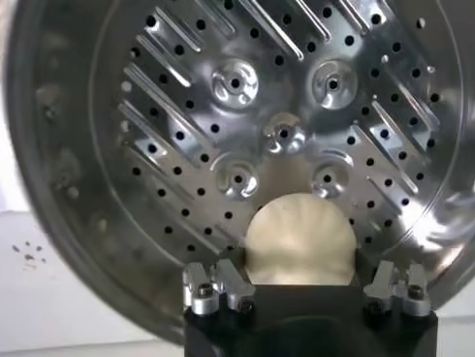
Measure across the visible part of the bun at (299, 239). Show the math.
Physical size ≈ 8.6 cm
Edges: (244, 239), (356, 239)
Size in pixels = 356 − 244 = 112 px
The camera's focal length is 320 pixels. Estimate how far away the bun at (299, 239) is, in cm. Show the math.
Distance from the camera = focal length × physical size / size in pixels = 320 × 8.6 / 112 = 24.6 cm
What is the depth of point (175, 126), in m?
0.24
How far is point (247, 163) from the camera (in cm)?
25.7
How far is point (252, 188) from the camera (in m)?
0.26
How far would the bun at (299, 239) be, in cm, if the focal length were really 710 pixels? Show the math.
Distance from the camera = focal length × physical size / size in pixels = 710 × 8.6 / 112 = 54.5 cm
